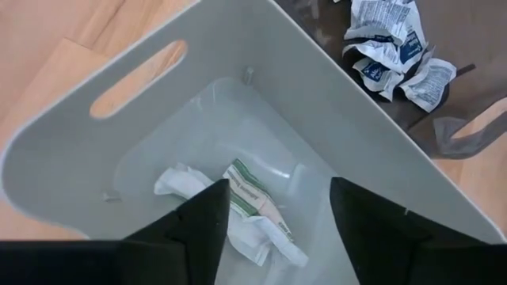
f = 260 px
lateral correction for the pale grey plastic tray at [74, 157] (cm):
left by 9.6
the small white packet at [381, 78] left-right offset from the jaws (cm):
right by 9.0
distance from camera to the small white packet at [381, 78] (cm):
20.2
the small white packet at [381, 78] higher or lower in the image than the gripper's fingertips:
higher
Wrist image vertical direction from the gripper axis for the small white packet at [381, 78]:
up
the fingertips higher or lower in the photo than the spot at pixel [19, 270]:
higher
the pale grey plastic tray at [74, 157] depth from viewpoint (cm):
12.1
